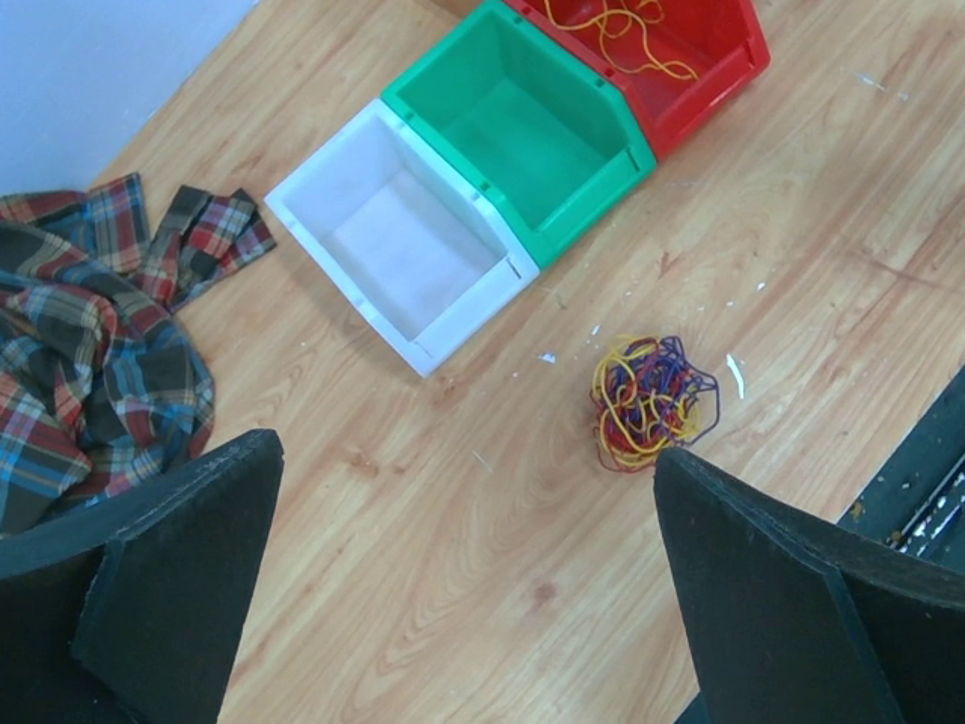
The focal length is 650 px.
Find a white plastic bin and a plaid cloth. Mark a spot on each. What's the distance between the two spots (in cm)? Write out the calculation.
White plastic bin: pixel (401, 230), depth: about 55.7 cm
Plaid cloth: pixel (11, 408), depth: about 52.8 cm
Offset across the image: about 35.2 cm
Depth offset = 55.7 - 52.8 = 2.9 cm
Straight-line distance = sqrt(offset across the image^2 + depth offset^2) = sqrt(35.2^2 + 2.9^2) = 35.3 cm
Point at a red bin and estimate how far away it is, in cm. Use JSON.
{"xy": [703, 33], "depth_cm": 51.8}
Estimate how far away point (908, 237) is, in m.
0.469
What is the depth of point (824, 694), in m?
0.077
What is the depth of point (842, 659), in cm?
7.3
